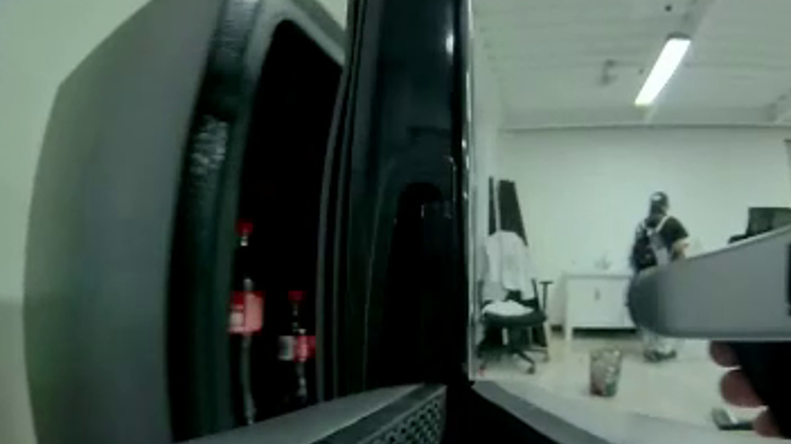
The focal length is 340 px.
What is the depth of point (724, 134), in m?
3.894
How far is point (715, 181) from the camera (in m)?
3.828
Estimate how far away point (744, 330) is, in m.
0.076
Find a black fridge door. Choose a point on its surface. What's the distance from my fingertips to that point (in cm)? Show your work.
Where the fingertips would meet: at (469, 372), depth ≈ 11.0 cm
Black fridge door: at (411, 138), depth ≈ 11.1 cm
Ahead = object depth - fingertip depth = 11.1 - 11.0 = 0.1 cm
Right of the fingertips ≈ -2.0 cm
Down from the fingertips ≈ -8.0 cm
Distance = √(ahead² + right² + down²) = √(0.1² + (-2.0)² + (-8.0)²) = 8.2 cm
